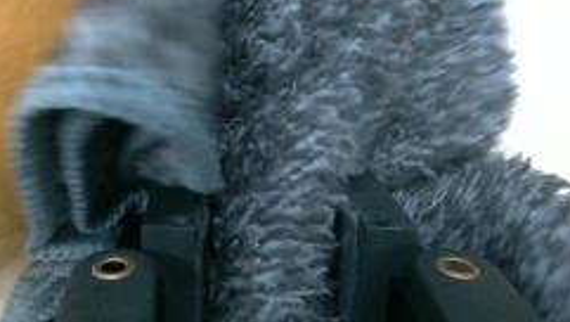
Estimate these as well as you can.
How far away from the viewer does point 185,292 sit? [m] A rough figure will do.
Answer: Somewhere near 0.07 m.
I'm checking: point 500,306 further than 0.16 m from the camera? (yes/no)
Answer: No.
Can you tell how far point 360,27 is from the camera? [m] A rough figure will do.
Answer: About 0.09 m.
